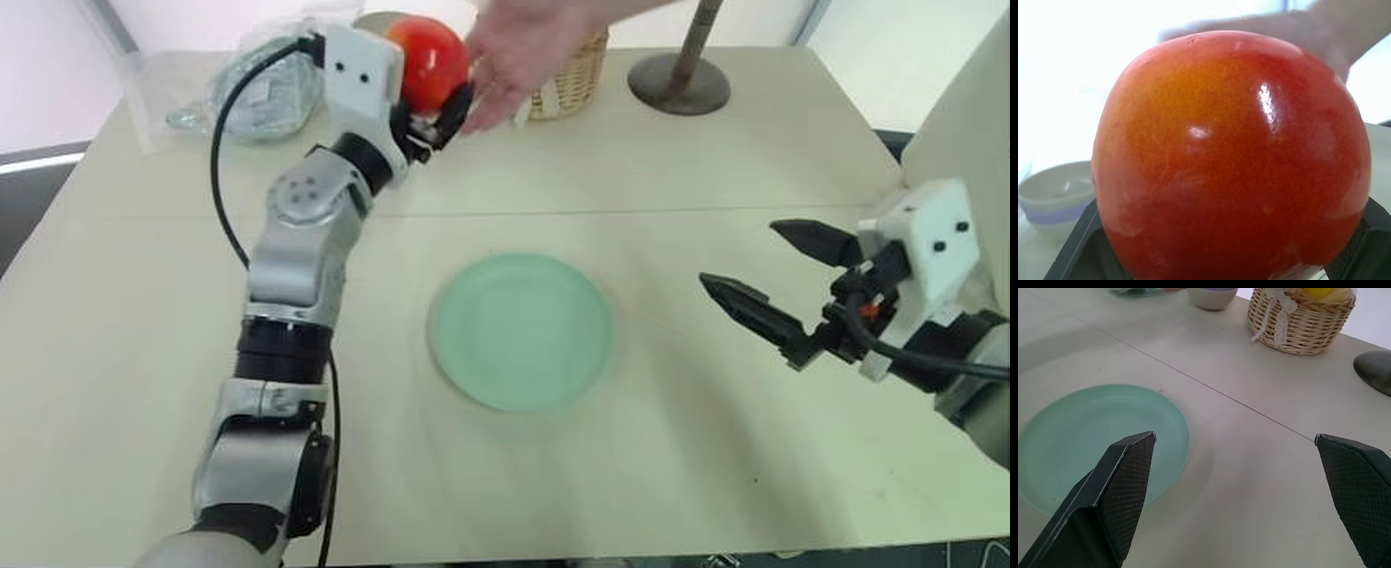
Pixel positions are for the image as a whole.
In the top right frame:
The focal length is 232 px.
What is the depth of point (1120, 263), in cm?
6.5
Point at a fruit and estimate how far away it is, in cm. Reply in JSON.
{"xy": [1234, 157], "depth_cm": 5.1}
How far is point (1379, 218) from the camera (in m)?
0.061
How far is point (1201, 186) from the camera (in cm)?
5.1
